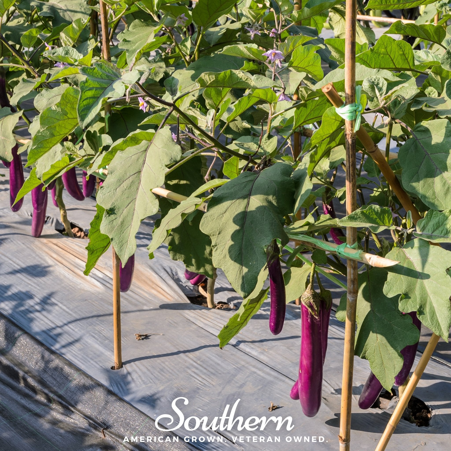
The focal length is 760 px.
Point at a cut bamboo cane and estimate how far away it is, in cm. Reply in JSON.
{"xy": [376, 156], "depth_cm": 121.5}
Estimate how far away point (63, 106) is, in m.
1.332
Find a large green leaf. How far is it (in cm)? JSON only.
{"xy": [135, 189], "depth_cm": 119.3}
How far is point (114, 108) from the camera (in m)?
1.687
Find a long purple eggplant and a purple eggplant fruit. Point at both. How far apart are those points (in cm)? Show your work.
Long purple eggplant: pixel (276, 290), depth ≈ 124.8 cm
Purple eggplant fruit: pixel (311, 353), depth ≈ 132.3 cm
Offset across the image ≈ 13.4 cm
Depth offset = 132.3 − 124.8 = 7.5 cm
Straight-line distance = √(offset across the image² + depth offset²) = √(13.4² + 7.5²) = 15.4 cm
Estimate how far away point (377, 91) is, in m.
1.155
